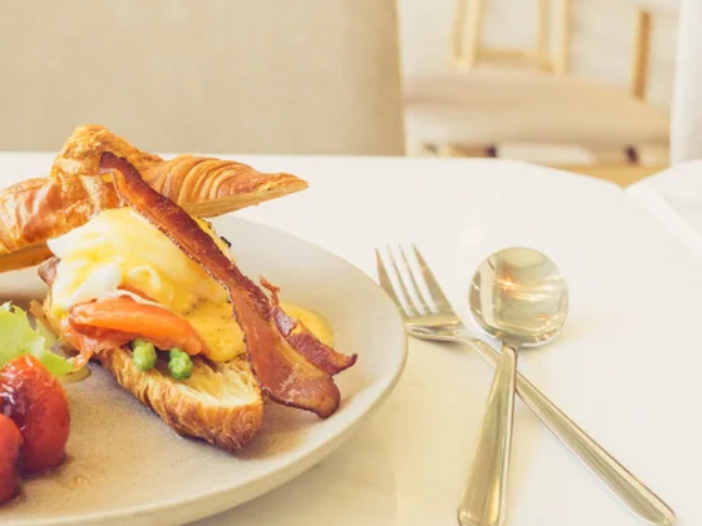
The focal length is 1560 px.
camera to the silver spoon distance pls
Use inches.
23.3

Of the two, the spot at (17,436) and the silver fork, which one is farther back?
silver fork

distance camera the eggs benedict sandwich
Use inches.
21.5

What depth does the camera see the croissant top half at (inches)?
23.2

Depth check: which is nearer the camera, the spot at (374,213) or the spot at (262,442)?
spot at (262,442)

